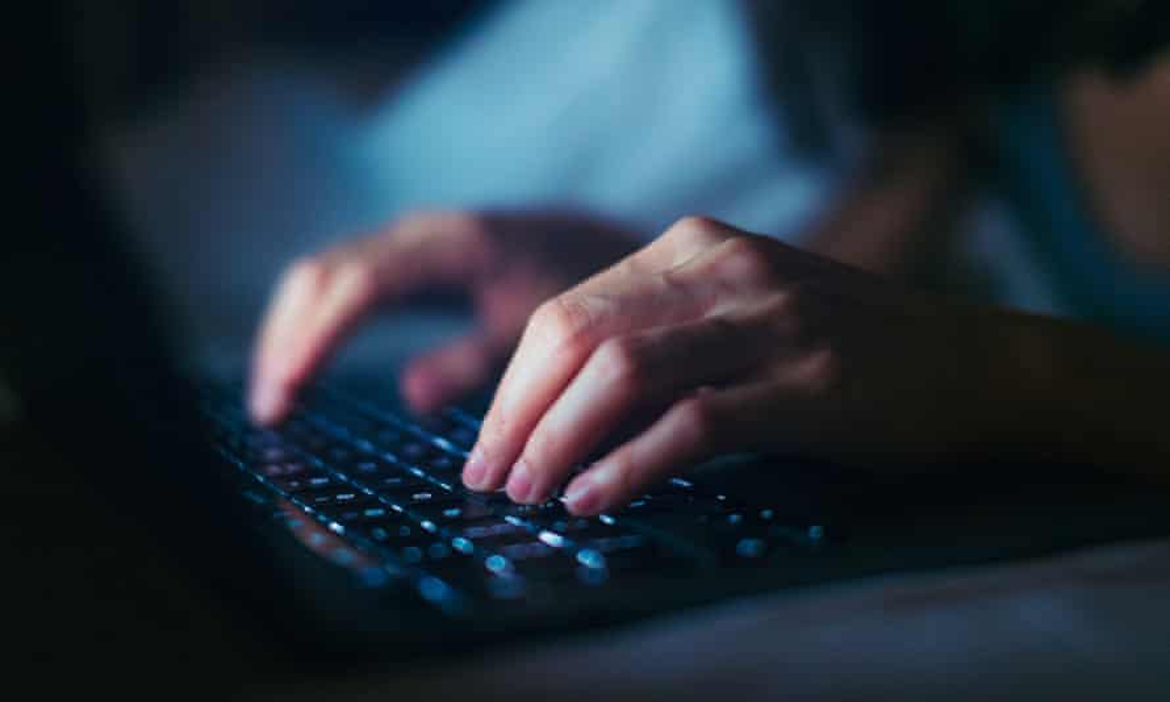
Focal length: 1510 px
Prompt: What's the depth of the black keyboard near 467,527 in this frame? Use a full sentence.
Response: Seen from the camera, the black keyboard near 467,527 lies at a depth of 39.0 cm.

